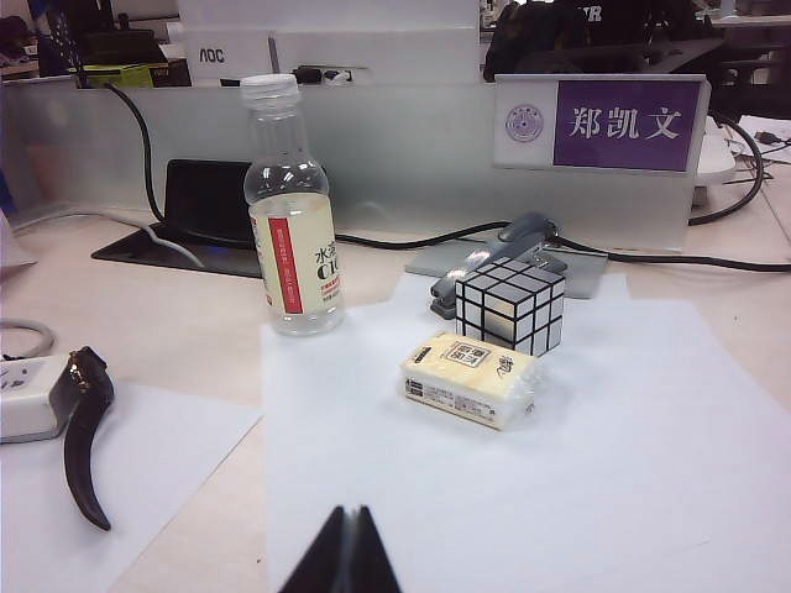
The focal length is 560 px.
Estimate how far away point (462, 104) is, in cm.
57.1
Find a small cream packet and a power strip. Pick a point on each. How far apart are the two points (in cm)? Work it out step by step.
Small cream packet: at (472, 379), depth ≈ 35.6 cm
Power strip: at (24, 392), depth ≈ 36.7 cm
Offset in the image plane ≈ 29.1 cm
Depth offset = 36.7 - 35.6 = 1.1 cm
Total distance = √(offset in the image plane² + depth offset²) = √(29.1² + 1.1²) = 29.1 cm
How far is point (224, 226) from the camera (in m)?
0.680
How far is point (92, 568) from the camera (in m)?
0.285
